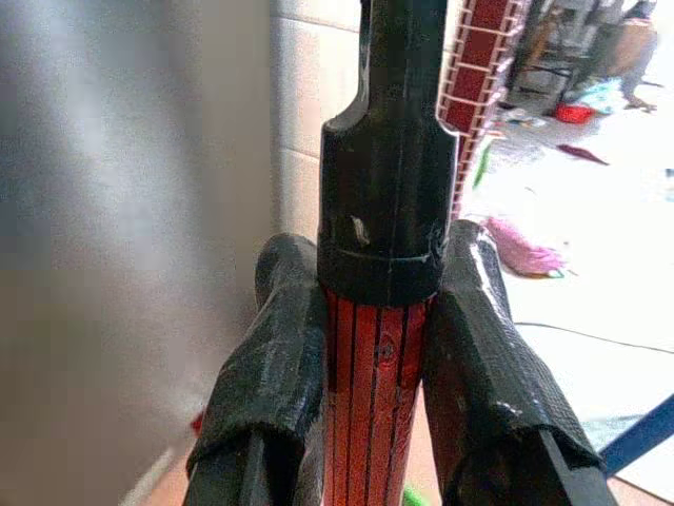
Quick one: depth of the red handle at (369, 406)?
(A) 189 millimetres (B) 408 millimetres (C) 88 millimetres (D) 41 millimetres
C
Quick one: depth of the spot at pixel (295, 154)?
(A) 865 millimetres (B) 1547 millimetres (C) 2766 millimetres
A
Quick one: depth of the spot at pixel (129, 484)?
(A) 721 millimetres (B) 1562 millimetres
A
Quick one: depth of the spot at pixel (333, 43)?
(A) 1747 millimetres (B) 1120 millimetres (C) 2725 millimetres (D) 718 millimetres
D
